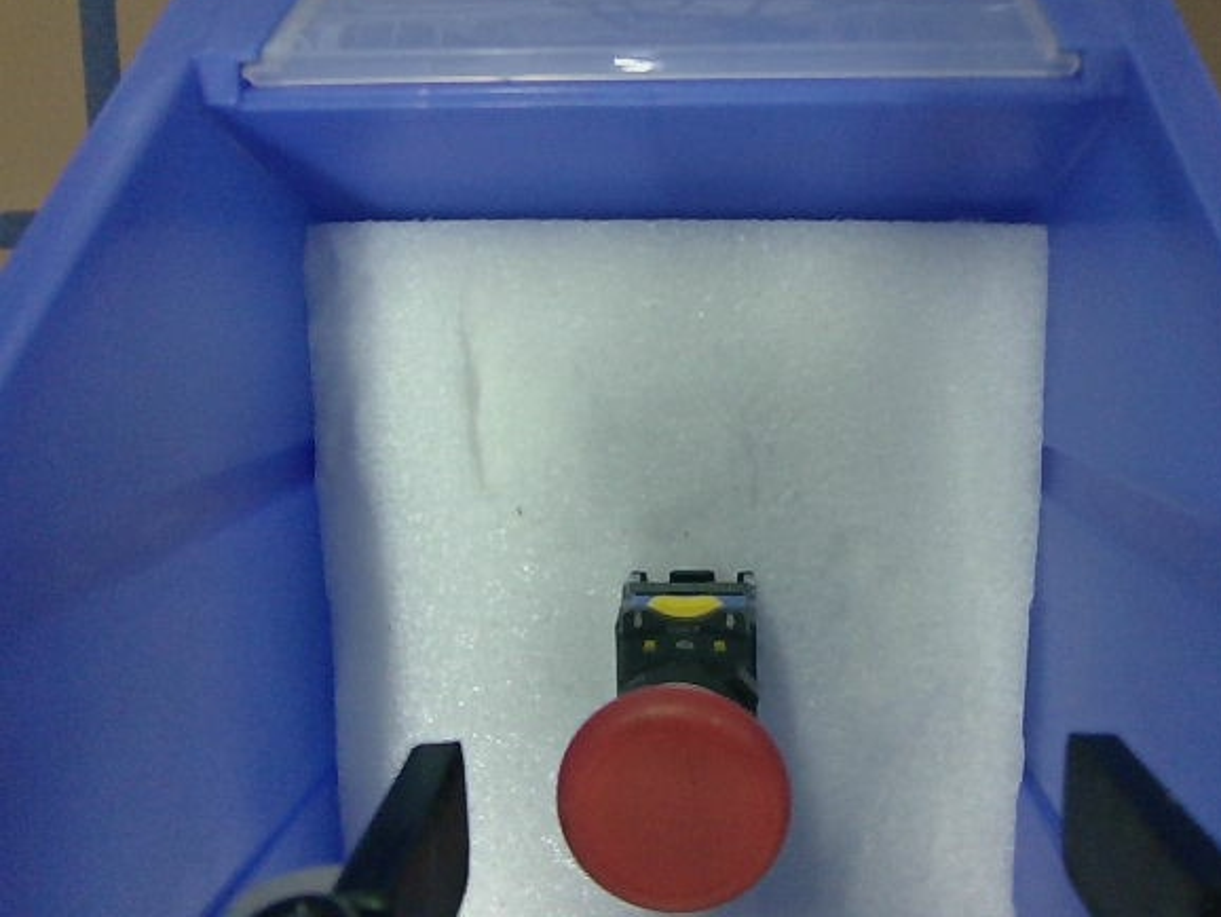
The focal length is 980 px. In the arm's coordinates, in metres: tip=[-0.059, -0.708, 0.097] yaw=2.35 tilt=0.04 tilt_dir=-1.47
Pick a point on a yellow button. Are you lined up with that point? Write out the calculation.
Yellow button: at (687, 609)
Where the gripper would land: (757, 765)
Error right in the picture ≈ -0.012 m
Error up in the picture ≈ 0.016 m
Picture right, in the arm's axes = (cos(yaw), sin(yaw)) = (cos(2.35), sin(2.35)) = (-0.703, 0.711)
Picture up, in the arm's axes = (-sin(yaw), cos(yaw)) = (-0.711, -0.703)
Move = error right × picture right + error up × picture up = -0.012 × (-0.703, 0.711) + 0.016 × (-0.711, -0.703) = (-0.003, -0.020) m
New position = tip + move = (-0.059, -0.708) + (-0.003, -0.020) = (-0.062, -0.728) m
Distance to move = √((-0.003)² + (-0.020)²) = 0.02022 m
Lined up (within 0.02 m)? 0.02022 ≥ 0.02, so no
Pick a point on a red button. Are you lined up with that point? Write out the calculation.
Red button: at (672, 780)
Where the gripper would land: (757, 765)
Error right in the picture ≈ -0.014 m
Error up in the picture ≈ 0.000 m
Picture right, in the arm's axes = (cos(yaw), sin(yaw)) = (cos(2.35), sin(2.35)) = (-0.703, 0.711)
Picture up, in the arm's axes = (-sin(yaw), cos(yaw)) = (-0.711, -0.703)
Move = error right × picture right + error up × picture up = -0.014 × (-0.703, 0.711) + 0.000 × (-0.711, -0.703) = (0.010, -0.010) m
New position = tip + move = (-0.059, -0.708) + (0.010, -0.010) = (-0.049, -0.718) m
Distance to move = √(0.010² + (-0.010)²) = 0.014 m
Lined up (within 0.02 m)? 0.014 < 0.02, so yes
